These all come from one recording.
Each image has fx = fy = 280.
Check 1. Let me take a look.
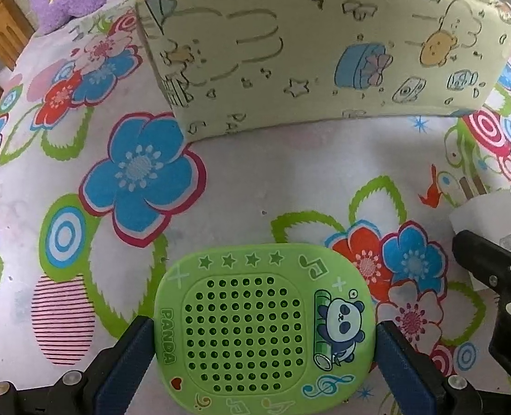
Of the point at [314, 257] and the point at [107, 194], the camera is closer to the point at [314, 257].
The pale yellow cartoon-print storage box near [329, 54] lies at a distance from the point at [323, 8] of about 0.026 m.
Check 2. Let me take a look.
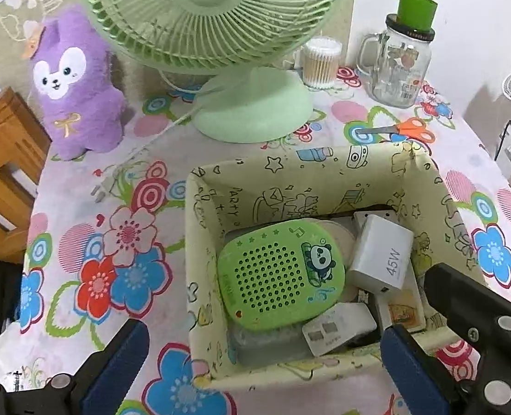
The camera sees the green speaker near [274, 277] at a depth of 0.200 m.
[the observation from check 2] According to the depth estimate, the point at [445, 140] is 0.357 m from the camera.
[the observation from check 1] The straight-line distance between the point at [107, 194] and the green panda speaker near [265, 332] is 0.128 m.
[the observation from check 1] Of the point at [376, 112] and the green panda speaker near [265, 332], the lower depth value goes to the green panda speaker near [265, 332].
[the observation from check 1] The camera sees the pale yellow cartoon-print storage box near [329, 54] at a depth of 0.114 m.
